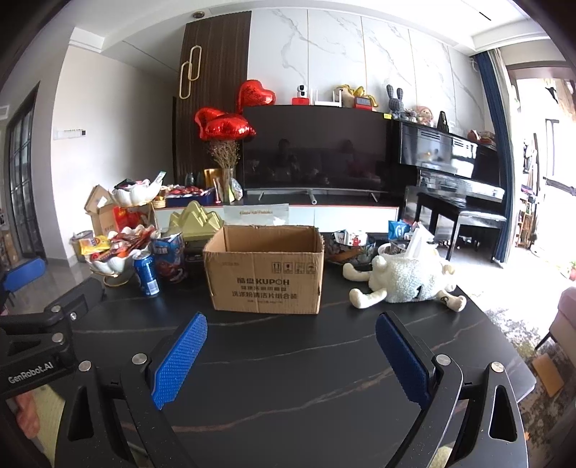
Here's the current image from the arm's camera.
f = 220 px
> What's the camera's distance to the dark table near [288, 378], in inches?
12.5 inches
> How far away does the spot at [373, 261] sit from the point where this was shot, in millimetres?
516 millimetres
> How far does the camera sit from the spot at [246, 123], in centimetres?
141.9 centimetres
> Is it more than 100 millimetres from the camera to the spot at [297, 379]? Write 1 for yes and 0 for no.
1
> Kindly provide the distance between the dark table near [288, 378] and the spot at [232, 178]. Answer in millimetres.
1649 millimetres
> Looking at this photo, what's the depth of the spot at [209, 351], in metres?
0.363 metres
